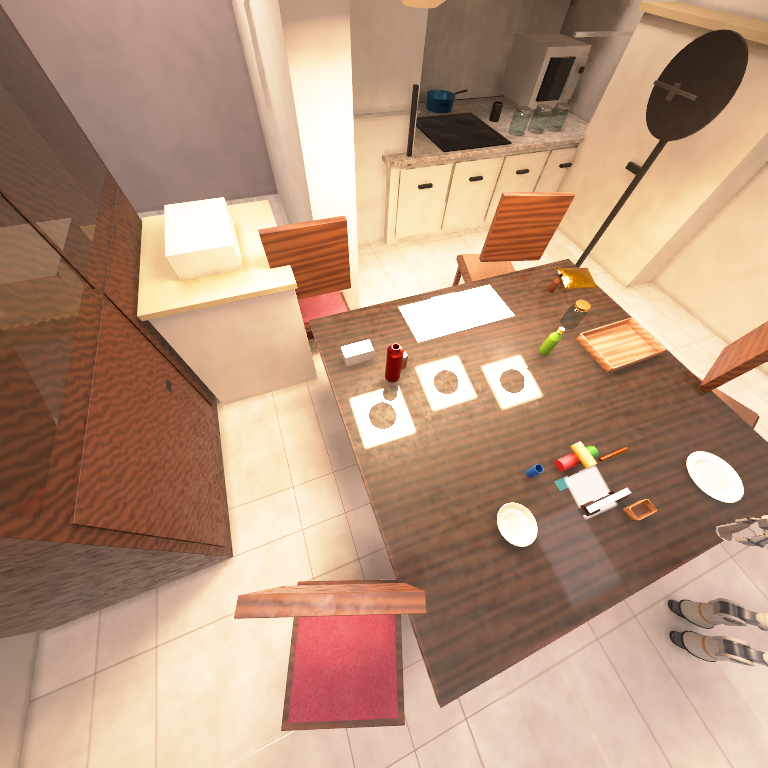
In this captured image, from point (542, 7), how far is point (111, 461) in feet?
19.556

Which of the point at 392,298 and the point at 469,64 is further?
the point at 469,64

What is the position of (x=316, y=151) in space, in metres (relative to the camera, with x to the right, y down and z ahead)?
(-0.377, -1.298, 1.663)

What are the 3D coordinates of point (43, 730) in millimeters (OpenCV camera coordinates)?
(-1711, 1741, 1497)

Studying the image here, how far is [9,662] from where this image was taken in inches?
59.78

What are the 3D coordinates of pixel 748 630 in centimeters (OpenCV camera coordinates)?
(225.2, 152.3, 184.1)

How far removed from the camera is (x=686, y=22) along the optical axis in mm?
2450

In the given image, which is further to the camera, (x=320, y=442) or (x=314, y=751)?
(x=320, y=442)

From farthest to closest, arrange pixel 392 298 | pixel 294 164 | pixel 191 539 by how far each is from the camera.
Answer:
pixel 392 298 → pixel 294 164 → pixel 191 539

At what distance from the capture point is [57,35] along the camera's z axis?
2639 millimetres

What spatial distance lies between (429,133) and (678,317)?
3.416 m

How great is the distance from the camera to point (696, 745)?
5.156ft

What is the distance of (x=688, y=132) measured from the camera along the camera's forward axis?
6.644 ft

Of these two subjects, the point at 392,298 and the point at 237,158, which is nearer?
the point at 392,298

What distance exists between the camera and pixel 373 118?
2.714 metres

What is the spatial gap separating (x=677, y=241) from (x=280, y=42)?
3.913m

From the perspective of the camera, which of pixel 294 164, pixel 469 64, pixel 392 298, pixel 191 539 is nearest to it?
pixel 191 539

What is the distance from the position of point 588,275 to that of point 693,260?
78.29 inches

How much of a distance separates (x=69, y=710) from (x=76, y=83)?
4.969 metres

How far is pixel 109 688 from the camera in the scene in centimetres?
158.5

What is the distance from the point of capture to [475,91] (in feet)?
12.808

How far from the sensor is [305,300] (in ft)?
7.963

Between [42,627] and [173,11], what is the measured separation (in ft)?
16.035
